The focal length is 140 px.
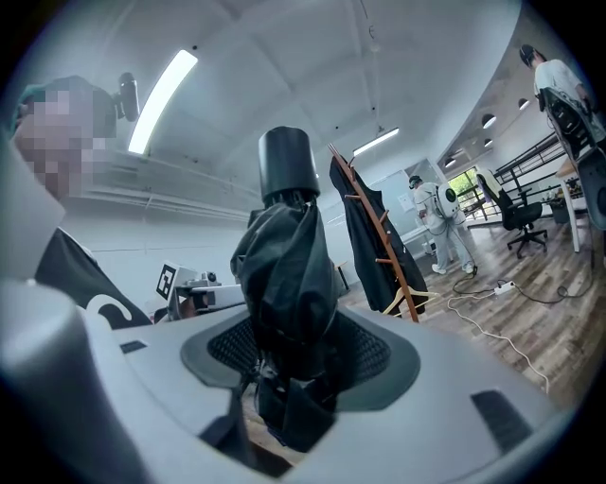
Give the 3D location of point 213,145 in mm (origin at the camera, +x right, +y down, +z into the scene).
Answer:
(-1771, -1873, 2264)

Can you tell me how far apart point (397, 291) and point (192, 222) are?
139.49 inches

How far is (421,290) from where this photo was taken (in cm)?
66.6

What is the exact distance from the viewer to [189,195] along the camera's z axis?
240.5 centimetres

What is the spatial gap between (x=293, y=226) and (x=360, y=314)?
0.199 ft

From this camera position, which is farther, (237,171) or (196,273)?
(237,171)

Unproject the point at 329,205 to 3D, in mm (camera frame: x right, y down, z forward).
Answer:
(828, -1039, 4289)

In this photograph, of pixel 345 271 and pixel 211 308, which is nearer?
pixel 211 308

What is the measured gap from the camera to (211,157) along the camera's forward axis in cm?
249.4

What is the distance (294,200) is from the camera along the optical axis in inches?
3.36

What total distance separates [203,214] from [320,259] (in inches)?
140.70

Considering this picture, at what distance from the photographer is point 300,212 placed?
0.261ft

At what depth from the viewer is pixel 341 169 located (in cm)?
85.4

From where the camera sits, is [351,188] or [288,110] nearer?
[351,188]

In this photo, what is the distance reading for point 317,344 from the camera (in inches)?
2.97

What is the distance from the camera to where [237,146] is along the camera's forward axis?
8.299ft

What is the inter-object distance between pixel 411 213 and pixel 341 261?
2414 millimetres

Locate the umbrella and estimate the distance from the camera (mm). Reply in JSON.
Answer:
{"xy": [289, 274], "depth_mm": 69}
